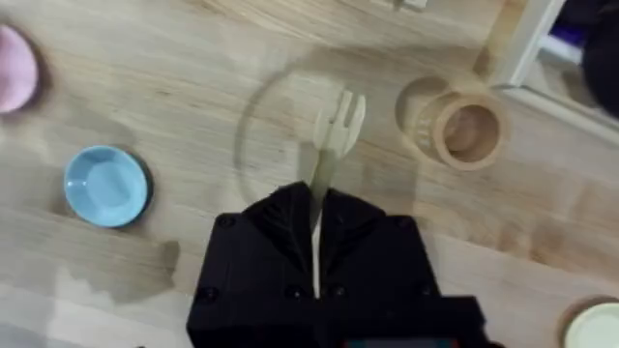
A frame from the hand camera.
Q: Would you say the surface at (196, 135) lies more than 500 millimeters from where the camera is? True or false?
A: false
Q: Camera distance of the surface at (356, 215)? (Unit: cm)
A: 15.7 centimeters
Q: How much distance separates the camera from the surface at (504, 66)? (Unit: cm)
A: 29.9 centimeters
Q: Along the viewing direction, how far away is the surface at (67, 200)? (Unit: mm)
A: 349 millimeters
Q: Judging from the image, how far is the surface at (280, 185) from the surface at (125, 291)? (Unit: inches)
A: 7.8 inches
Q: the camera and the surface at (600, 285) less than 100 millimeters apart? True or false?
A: false
